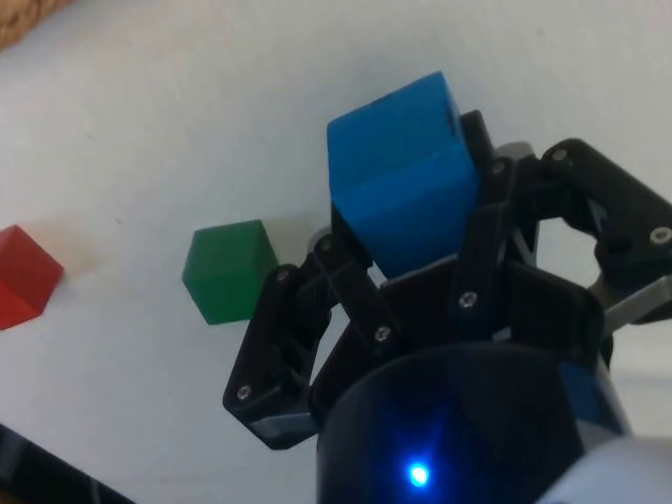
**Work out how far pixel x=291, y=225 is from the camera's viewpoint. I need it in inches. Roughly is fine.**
18 inches

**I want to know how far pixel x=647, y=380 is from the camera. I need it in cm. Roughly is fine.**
56 centimetres

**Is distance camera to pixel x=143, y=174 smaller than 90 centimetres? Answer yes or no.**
Yes

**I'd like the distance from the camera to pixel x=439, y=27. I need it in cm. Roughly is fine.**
35 centimetres

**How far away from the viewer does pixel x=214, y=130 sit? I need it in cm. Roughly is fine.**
40 centimetres

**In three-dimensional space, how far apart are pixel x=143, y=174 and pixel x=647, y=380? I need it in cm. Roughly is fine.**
45 centimetres

